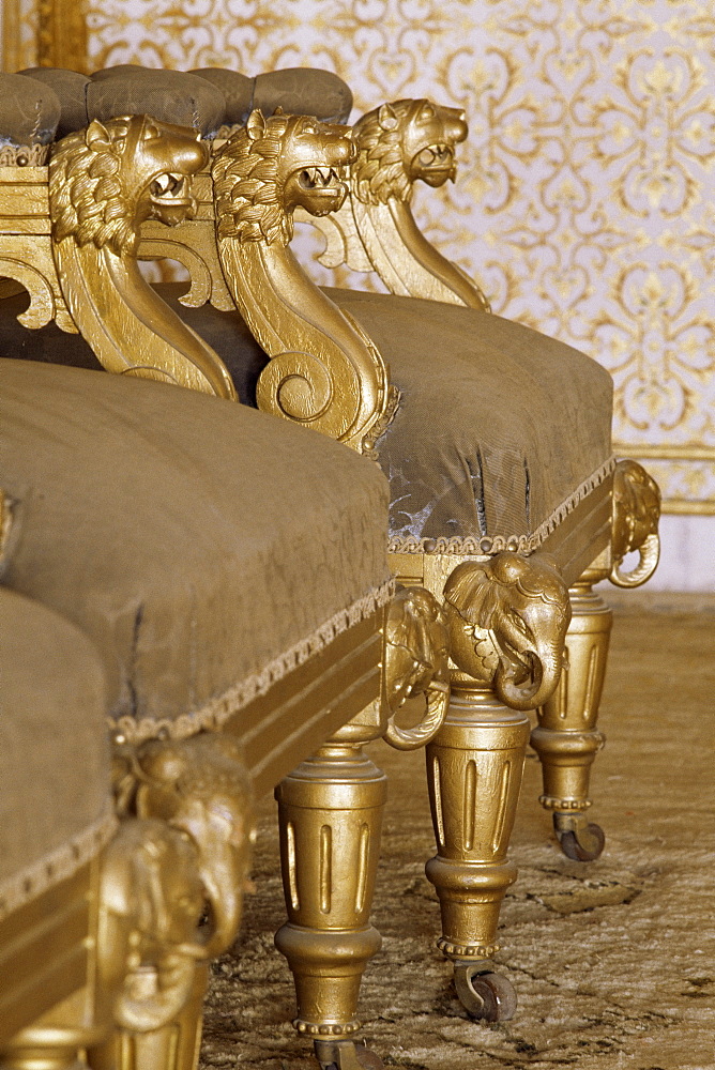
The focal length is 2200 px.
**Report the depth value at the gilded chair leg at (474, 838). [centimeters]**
174.3 cm

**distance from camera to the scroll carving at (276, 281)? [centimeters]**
165.6 cm

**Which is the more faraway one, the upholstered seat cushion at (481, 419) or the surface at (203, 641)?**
the upholstered seat cushion at (481, 419)

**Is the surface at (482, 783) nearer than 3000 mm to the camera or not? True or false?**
true

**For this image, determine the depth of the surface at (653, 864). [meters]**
2.205 m

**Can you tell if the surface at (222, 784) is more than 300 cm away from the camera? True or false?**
false

